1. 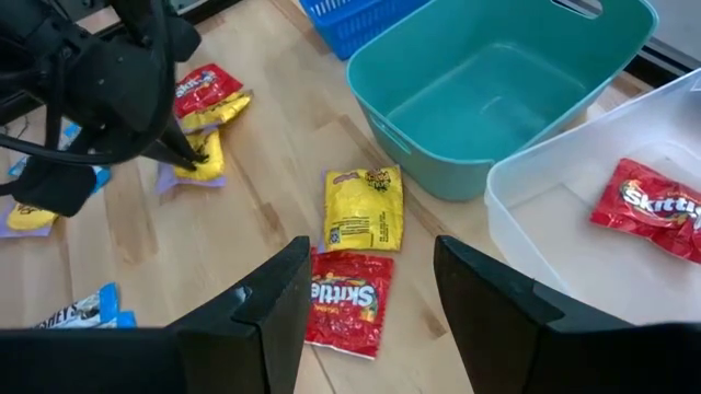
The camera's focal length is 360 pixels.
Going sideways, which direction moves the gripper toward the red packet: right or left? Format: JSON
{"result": "right"}
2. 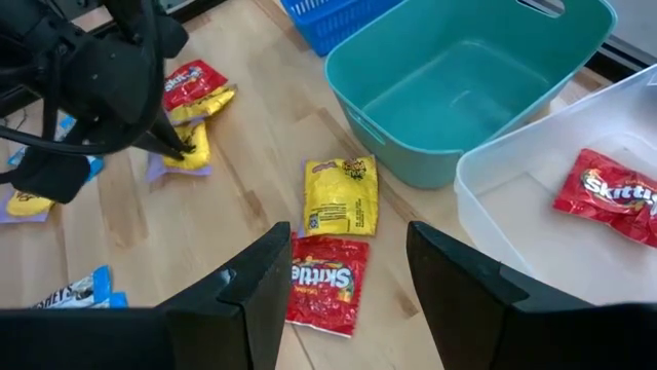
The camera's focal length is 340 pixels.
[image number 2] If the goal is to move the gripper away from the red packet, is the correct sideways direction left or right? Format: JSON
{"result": "left"}
